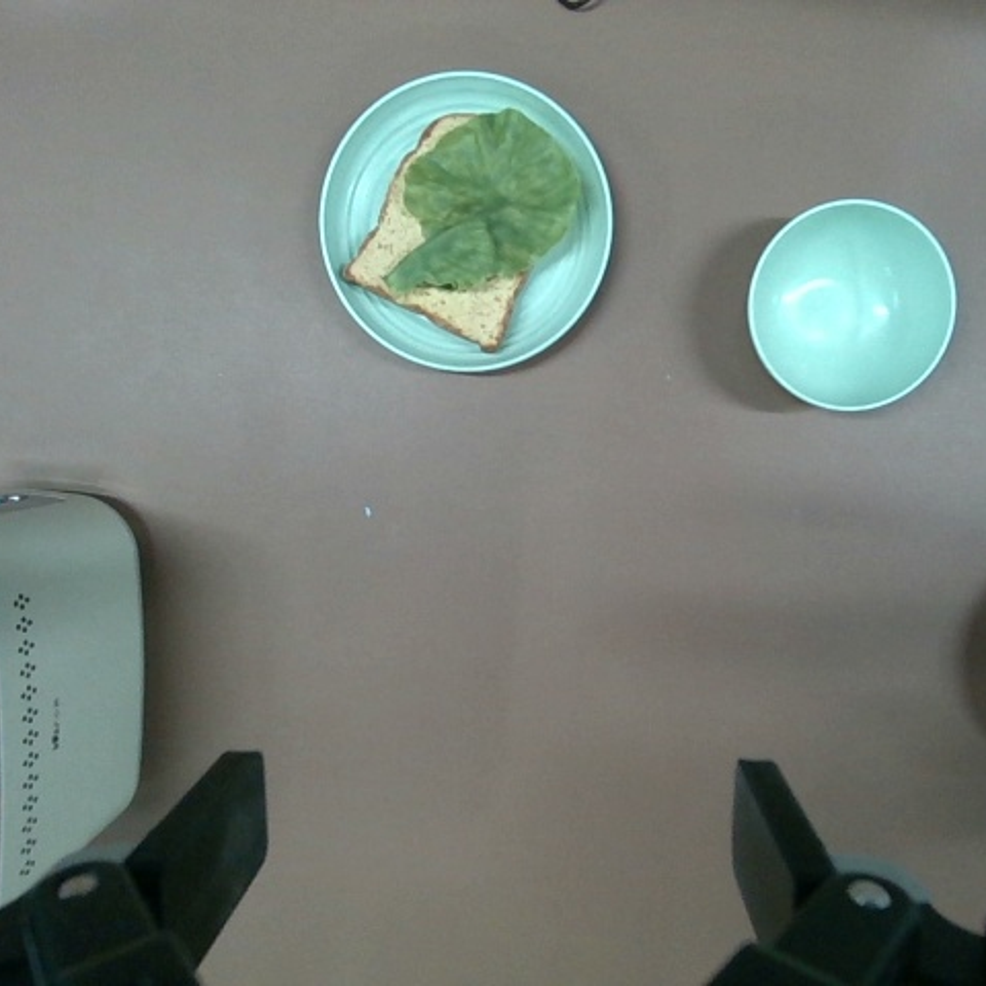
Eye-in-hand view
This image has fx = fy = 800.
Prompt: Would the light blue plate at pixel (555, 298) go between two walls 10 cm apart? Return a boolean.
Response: False

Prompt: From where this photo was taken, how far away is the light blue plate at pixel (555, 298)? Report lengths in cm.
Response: 55.8 cm

